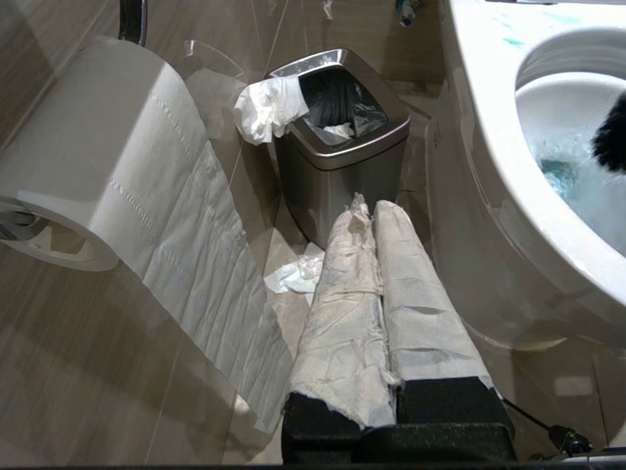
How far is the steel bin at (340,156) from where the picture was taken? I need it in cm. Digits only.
62.6

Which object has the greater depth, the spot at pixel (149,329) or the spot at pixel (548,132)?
spot at pixel (548,132)

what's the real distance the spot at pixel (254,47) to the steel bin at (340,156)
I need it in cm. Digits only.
24.4

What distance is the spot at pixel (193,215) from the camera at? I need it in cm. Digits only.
27.6

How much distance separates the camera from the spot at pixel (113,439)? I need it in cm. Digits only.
39.7

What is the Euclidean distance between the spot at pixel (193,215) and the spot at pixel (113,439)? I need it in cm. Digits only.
25.8

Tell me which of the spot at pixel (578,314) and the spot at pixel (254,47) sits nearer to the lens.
spot at pixel (578,314)

